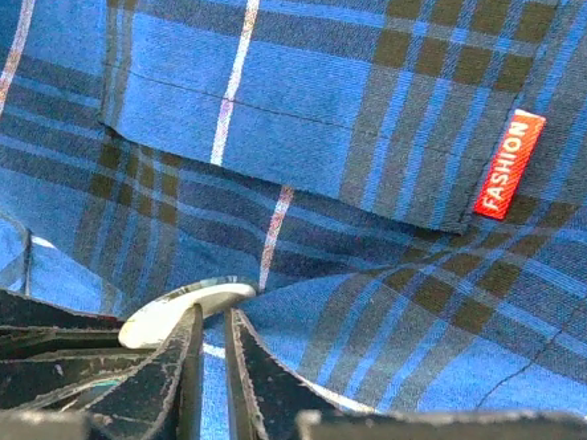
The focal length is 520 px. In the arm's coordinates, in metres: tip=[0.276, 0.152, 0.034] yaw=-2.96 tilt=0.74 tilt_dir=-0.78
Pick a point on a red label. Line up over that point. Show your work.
Red label: pixel (510, 165)
Spot straight below the gripper: (221, 320)
Offset right in the image ≈ 0.069 m
Offset up in the image ≈ 0.046 m
Image right, in the arm's axes = (cos(yaw), sin(yaw)) = (cos(-2.96), sin(-2.96)) = (-0.984, -0.181)
Image up, in the arm's axes = (-sin(yaw), cos(yaw)) = (0.181, -0.984)
Move = offset right × image right + offset up × image up = 0.069 × (-0.984, -0.181) + 0.046 × (0.181, -0.984) = (-0.060, -0.058) m
Goal = tip + move = (0.276, 0.152) + (-0.060, -0.058) = (0.216, 0.094) m
Distance to move = √((-0.060)² + (-0.058)²) = 0.083 m
Already lined up (within 0.02 m)? 0.083 ≥ 0.02, so no
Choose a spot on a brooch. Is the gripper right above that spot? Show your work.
Brooch: pixel (176, 309)
Spot straight below the gripper: (221, 320)
Offset right in the image ≈ -0.008 m
Offset up in the image ≈ 0.007 m
Image right, in the arm's axes = (cos(yaw), sin(yaw)) = (cos(-2.96), sin(-2.96)) = (-0.984, -0.181)
Image up, in the arm's axes = (-sin(yaw), cos(yaw)) = (0.181, -0.984)
Move = offset right × image right + offset up × image up = -0.008 × (-0.984, -0.181) + 0.007 × (0.181, -0.984) = (0.009, -0.005) m
Goal = tip + move = (0.276, 0.152) + (0.009, -0.005) = (0.285, 0.147) m
Distance to move = √(0.009² + (-0.005)²) = 0.010 m
Lined up (within 0.02 m)? 0.010 < 0.02, so yes
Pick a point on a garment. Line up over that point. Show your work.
Garment: pixel (329, 62)
Spot straight below the gripper: (221, 320)
Offset right in the image ≈ 0.025 m
Offset up in the image ≈ 0.071 m
Image right, in the arm's axes = (cos(yaw), sin(yaw)) = (cos(-2.96), sin(-2.96)) = (-0.984, -0.181)
Image up, in the arm's axes = (-sin(yaw), cos(yaw)) = (0.181, -0.984)
Move = offset right × image right + offset up × image up = 0.025 × (-0.984, -0.181) + 0.071 × (0.181, -0.984) = (-0.012, -0.074) m
Goal = tip + move = (0.276, 0.152) + (-0.012, -0.074) = (0.264, 0.078) m
Distance to move = √((-0.012)² + (-0.074)²) = 0.075 m
Already lined up (within 0.02 m)? 0.075 ≥ 0.02, so no
